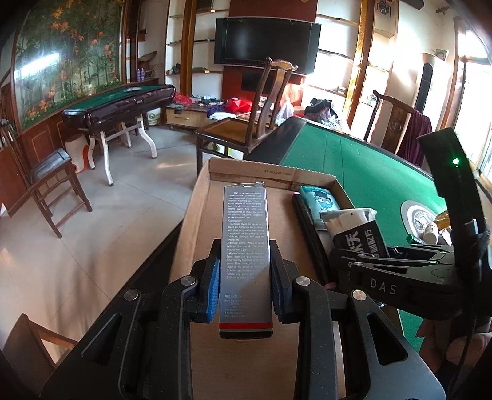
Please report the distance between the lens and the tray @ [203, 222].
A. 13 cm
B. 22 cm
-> B. 22 cm
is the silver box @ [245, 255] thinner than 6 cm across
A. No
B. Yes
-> B. Yes
